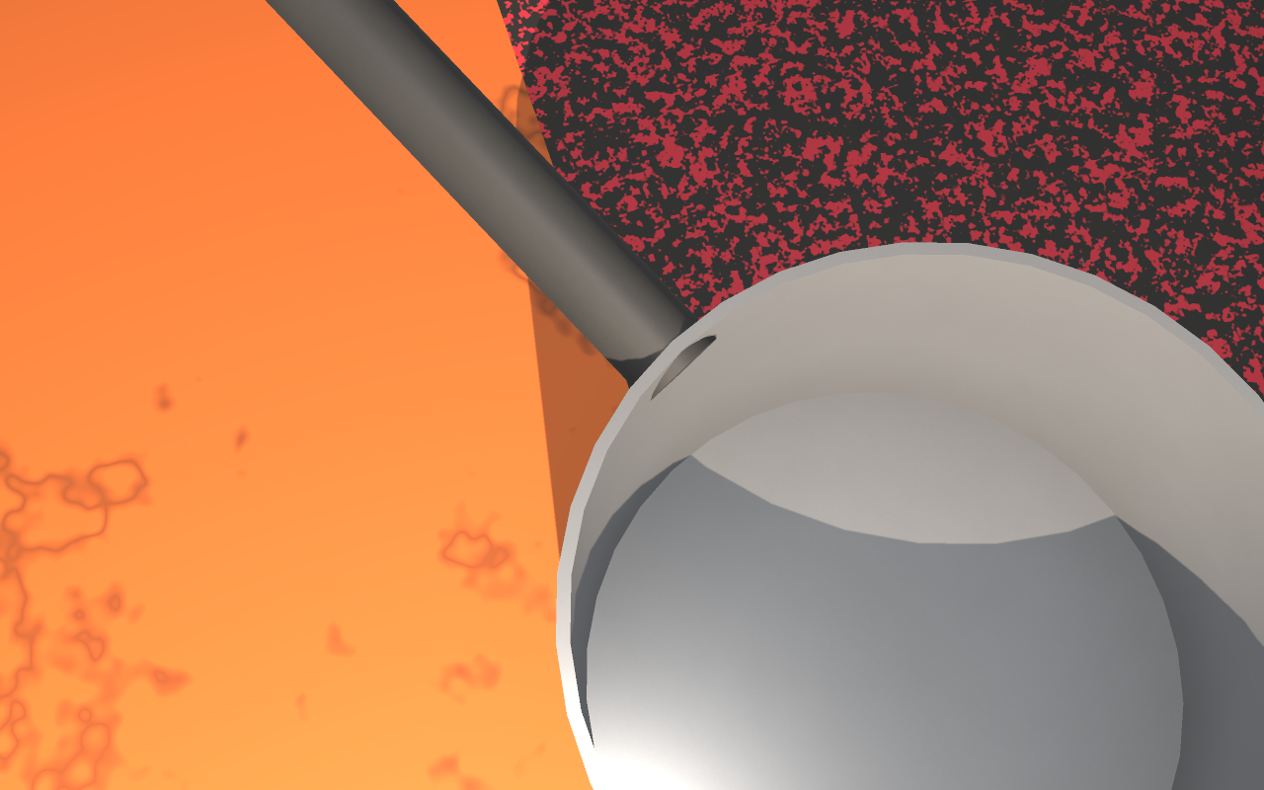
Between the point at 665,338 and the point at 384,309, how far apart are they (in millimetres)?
130

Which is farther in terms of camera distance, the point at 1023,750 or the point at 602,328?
the point at 1023,750

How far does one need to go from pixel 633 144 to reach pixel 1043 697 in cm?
19.7

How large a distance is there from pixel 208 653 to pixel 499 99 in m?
0.18

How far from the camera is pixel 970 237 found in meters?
0.46

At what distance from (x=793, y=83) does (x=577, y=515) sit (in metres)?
0.20

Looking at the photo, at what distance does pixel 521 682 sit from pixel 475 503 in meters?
0.05

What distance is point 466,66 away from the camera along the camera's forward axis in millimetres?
476

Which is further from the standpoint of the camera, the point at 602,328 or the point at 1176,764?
the point at 1176,764

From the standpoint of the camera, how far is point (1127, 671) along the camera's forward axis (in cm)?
41.7

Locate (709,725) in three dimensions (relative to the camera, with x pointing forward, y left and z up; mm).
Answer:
(410, -20, -87)

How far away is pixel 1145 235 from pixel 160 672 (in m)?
0.31

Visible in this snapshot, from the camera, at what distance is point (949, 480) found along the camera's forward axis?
0.43 metres

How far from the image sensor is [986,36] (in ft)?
1.58

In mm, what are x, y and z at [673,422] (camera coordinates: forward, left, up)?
(391, -11, -7)

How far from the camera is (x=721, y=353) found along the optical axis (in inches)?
14.63

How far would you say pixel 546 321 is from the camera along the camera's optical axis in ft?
1.48

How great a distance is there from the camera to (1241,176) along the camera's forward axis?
469 mm

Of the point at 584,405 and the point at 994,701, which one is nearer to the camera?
the point at 994,701

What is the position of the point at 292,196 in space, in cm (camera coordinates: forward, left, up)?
(46.1, 10.0, 5.9)

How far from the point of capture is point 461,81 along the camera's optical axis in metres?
0.35
